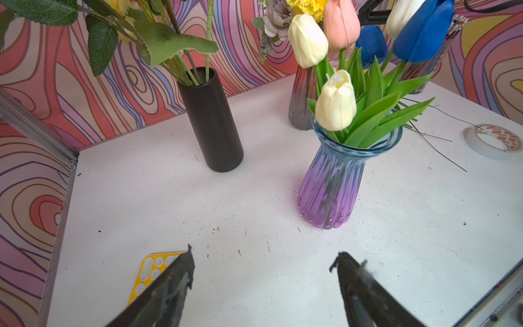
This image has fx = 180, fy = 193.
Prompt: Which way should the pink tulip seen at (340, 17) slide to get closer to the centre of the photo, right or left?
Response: left

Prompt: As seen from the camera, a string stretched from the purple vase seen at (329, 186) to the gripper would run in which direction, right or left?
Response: left

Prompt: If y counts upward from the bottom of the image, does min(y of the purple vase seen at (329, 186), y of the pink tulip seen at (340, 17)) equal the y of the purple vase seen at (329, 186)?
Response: yes

